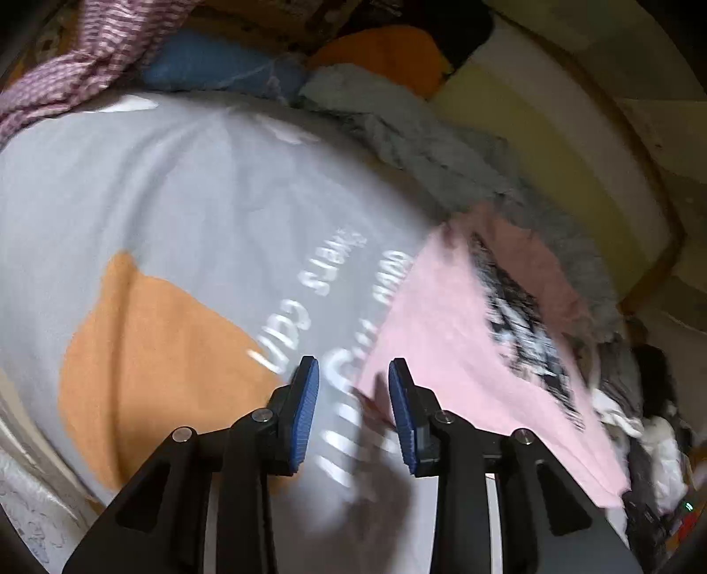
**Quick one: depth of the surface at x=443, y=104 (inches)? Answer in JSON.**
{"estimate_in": 33.7}

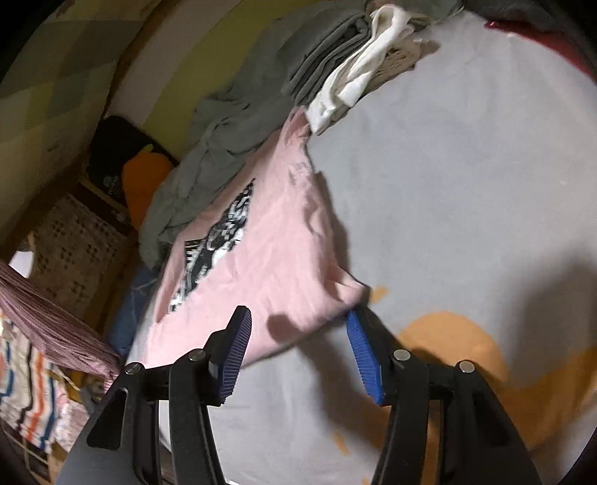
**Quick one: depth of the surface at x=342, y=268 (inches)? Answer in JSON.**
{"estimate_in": 5.6}

